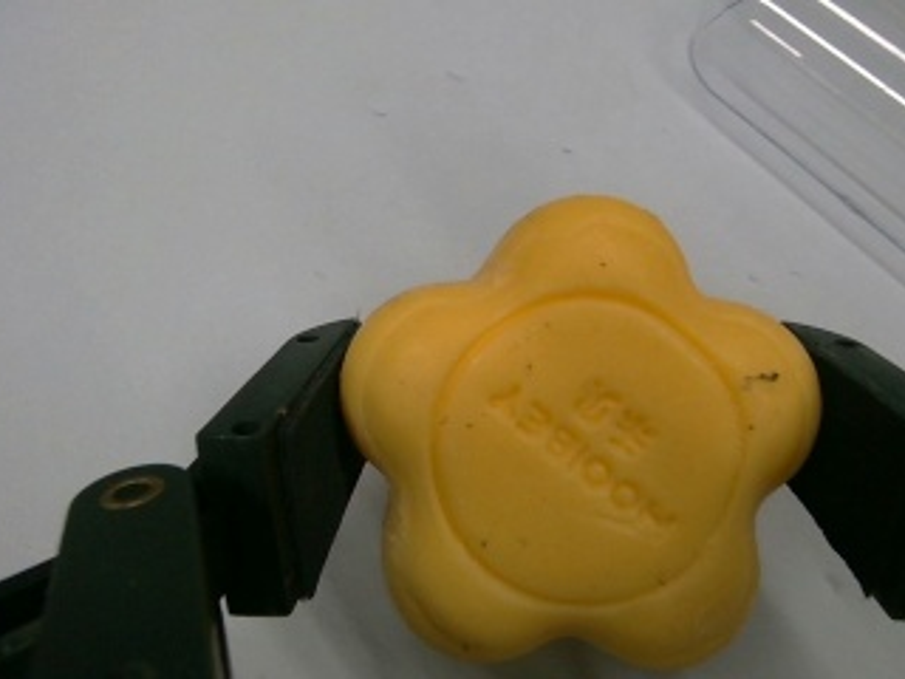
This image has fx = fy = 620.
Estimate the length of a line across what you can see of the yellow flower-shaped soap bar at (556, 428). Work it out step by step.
Actual size ≈ 5.8 cm
Edge pixels: (349, 419), (810, 441)
Size in the image = √((810 − 349)² + (441 − 419)²) = 462 px
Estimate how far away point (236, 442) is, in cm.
6.6
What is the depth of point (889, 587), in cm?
7.2
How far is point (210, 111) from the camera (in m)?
0.149
